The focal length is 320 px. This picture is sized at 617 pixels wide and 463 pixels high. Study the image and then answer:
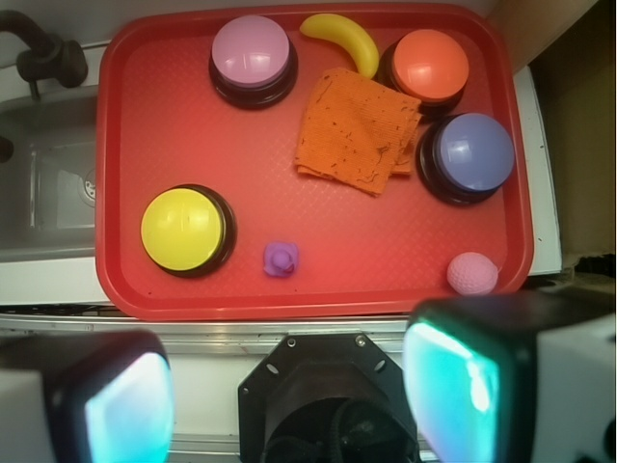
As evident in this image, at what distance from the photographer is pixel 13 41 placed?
0.300m

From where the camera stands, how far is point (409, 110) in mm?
274

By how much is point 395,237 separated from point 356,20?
22.4cm

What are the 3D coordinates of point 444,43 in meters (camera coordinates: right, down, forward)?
(0.140, -0.177, 0.280)

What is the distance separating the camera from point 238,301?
293 millimetres

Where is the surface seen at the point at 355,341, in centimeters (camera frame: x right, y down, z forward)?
(5.5, 9.4, 28.0)

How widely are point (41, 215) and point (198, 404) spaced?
24.5 centimetres

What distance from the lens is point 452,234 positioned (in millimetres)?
298

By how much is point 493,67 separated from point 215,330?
0.378m

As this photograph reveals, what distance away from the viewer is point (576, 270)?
292 mm

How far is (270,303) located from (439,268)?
16.1cm

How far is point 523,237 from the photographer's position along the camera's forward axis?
286 millimetres

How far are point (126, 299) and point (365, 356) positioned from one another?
22.3cm

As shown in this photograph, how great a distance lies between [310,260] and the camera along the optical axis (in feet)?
0.982

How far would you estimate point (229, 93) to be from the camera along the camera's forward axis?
297mm

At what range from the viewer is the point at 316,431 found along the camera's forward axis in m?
0.199

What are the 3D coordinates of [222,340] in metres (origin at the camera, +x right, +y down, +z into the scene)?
(-0.065, 0.095, 0.291)

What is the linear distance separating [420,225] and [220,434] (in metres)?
0.271
